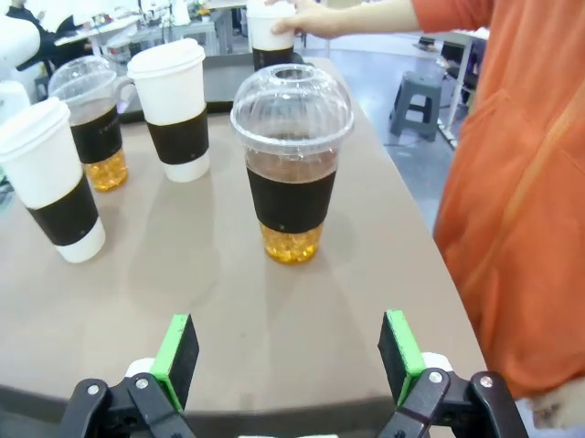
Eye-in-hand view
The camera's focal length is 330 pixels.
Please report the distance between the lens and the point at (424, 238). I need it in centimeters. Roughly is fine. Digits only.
35
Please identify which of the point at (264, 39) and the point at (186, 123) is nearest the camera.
point at (186, 123)
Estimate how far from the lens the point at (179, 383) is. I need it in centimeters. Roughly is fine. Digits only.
10
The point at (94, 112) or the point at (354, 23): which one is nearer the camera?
point at (94, 112)
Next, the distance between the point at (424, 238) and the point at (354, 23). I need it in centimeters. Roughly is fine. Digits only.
38
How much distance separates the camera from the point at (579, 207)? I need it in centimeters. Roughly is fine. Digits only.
20
